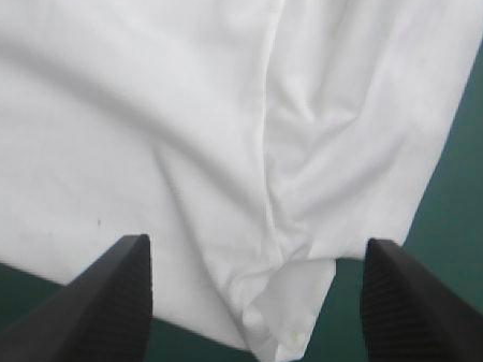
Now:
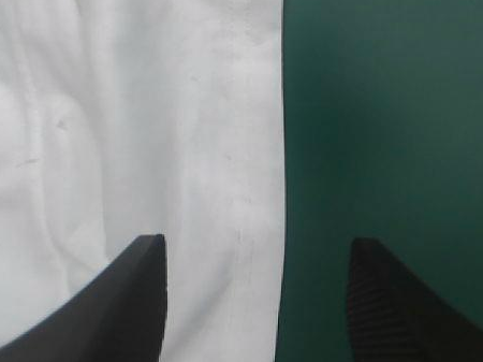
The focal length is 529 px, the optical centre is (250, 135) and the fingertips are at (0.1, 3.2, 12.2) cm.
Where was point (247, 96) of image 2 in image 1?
[458, 16]
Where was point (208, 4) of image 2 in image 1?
out of view
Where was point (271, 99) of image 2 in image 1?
[476, 25]
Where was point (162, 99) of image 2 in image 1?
out of view
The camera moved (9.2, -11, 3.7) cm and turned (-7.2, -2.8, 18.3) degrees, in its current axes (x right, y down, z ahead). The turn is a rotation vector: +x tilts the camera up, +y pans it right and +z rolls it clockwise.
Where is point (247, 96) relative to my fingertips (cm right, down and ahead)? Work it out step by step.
Match in image 1: (458, 16)
Lens distortion: small
With the camera's turn undone = (458, 16) rotated by (7.2, 2.8, -18.3) degrees = (436, -127)
Shift in y = -127 - 96 = -223 px
Pixels from centre = -127 - 135 = -262 px
Depth = (focal length · move down - pixels from centre · move ahead) / shift = (529 · (-11) - (-262) · 3.7) / (-223) = (-5819 - (-969.4)) / (-223) = -4849.6 / (-223) = 21.7 cm
Right of the camera = (x - centre x) · depth / focal length = (247 - 250) · 21.7 / 529 = -0.1 cm
Down from the camera = (y - centre y) · depth / focal length = (96 - 135) · 21.7 / 529 = -1.6 cm
From the fingertips = (right, down, depth) - fingertips = (-0.1, -1.6, 21.7) - (0.1, 3.2, 12.2) = (-0.2, -4.8, 9.5) cm
Is that point where the fingertips would close? no
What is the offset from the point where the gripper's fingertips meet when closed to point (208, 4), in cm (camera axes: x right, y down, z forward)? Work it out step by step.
Match in image 1: out of view, so can't triangulate
Depth by eye ≈ 22.4 cm
Right of the camera = (x - centre x) · depth / focal length = (208 - 250) · 22.4 / 529 = -1.8 cm
Down from the camera = (y - centre y) · depth / focal length = (4 - 135) · 22.4 / 529 = -5.5 cm
From the fingertips = (right, down, depth) - fingertips = (-1.8, -5.5, 22.4) - (0.1, 3.2, 12.2) = (-1.9, -8.7, 10.2) cm
Is that point where the fingertips would close? no
